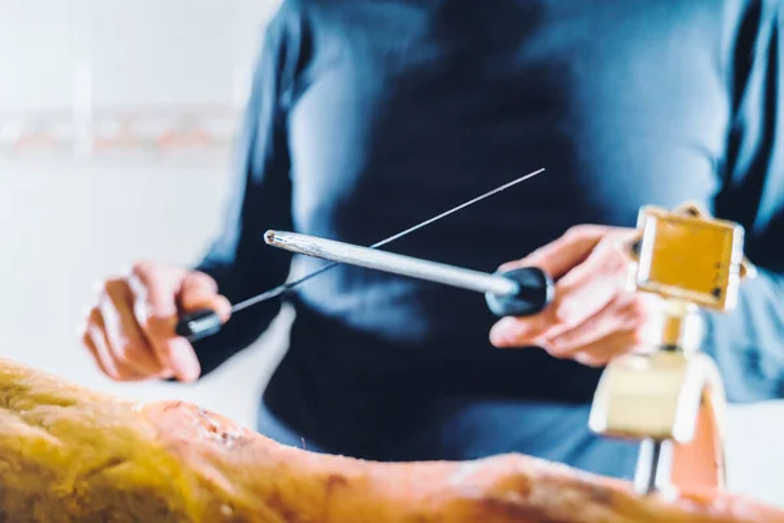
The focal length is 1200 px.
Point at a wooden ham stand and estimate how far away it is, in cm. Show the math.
Location: (673, 356)
Edge pixels: (660, 492), (689, 204)
Apparent size = sqrt((689 - 660)^2 + (492 - 204)^2) = 289 px
Actual size ≈ 20.0 cm
Depth = focal length * actual size / apparent size = 1200 * 20.0 / 289 = 83.0 cm
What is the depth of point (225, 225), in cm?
107.2
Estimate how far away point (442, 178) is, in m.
0.99
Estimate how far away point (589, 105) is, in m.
0.96
